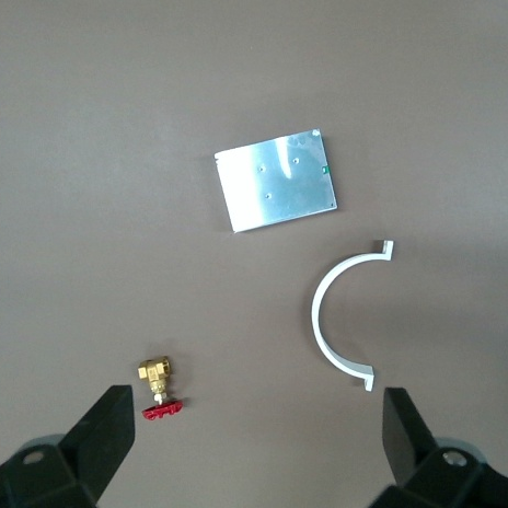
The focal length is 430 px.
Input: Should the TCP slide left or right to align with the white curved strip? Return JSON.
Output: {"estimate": "right"}
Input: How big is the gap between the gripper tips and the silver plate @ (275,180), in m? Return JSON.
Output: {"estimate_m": 0.379}
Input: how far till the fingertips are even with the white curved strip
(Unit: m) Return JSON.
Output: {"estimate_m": 0.382}
